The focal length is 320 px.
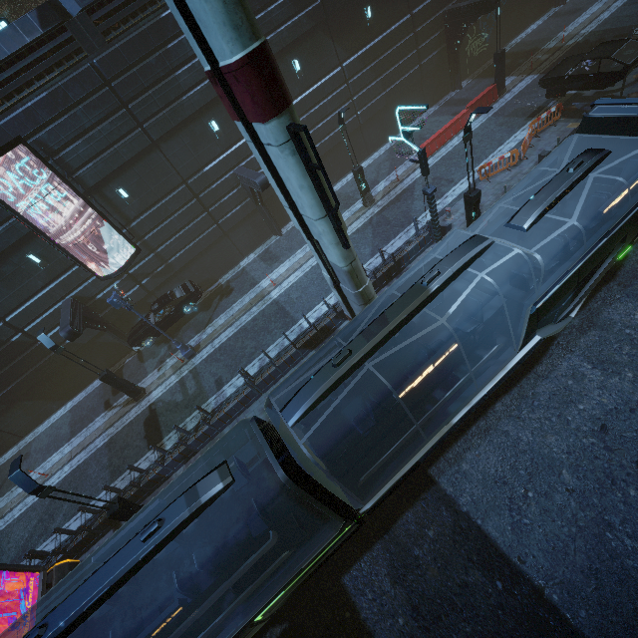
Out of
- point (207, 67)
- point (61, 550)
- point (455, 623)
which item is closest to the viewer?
point (207, 67)

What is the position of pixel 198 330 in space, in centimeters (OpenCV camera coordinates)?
(-727, 69, 1930)

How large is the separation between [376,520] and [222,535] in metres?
5.12

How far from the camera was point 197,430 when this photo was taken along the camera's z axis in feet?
43.4

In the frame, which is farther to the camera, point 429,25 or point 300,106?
point 429,25

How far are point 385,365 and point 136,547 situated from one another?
6805 mm

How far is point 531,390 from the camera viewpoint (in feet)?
35.6

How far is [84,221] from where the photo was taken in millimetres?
16641

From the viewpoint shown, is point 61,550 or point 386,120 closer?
point 61,550

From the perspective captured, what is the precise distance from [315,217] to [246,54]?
3554mm

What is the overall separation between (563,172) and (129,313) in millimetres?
22002

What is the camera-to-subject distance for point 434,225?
1353cm

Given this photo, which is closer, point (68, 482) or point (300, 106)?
point (68, 482)

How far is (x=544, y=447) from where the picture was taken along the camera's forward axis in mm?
9773

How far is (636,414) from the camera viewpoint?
368 inches

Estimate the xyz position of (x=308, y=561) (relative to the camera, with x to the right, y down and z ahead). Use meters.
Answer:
(-0.26, 6.09, 8.00)

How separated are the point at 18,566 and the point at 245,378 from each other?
9908 millimetres

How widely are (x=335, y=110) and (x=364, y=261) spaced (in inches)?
451

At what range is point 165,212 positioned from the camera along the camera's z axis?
18.3 m

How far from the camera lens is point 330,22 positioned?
60.1 ft

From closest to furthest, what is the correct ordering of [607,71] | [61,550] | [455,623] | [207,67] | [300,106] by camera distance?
[207,67] → [455,623] → [61,550] → [607,71] → [300,106]

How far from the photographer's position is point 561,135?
53.8 feet

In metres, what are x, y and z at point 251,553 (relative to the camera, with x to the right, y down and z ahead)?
(-1.89, 6.60, 8.97)
